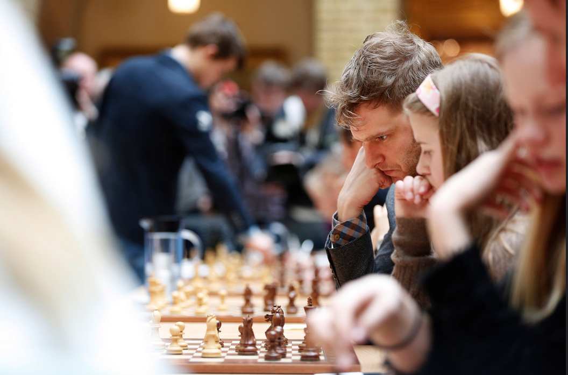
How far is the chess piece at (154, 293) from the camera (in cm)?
325.7
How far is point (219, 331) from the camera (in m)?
2.816
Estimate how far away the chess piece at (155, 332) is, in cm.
280.3
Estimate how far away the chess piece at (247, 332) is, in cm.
278.4
